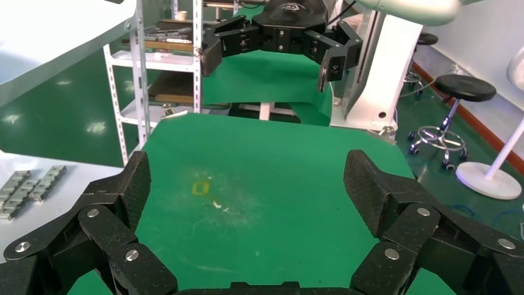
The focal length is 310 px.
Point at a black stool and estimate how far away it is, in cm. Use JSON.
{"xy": [464, 88], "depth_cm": 283.3}
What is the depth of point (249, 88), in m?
1.853
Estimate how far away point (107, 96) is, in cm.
358.5
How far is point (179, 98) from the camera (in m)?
2.507
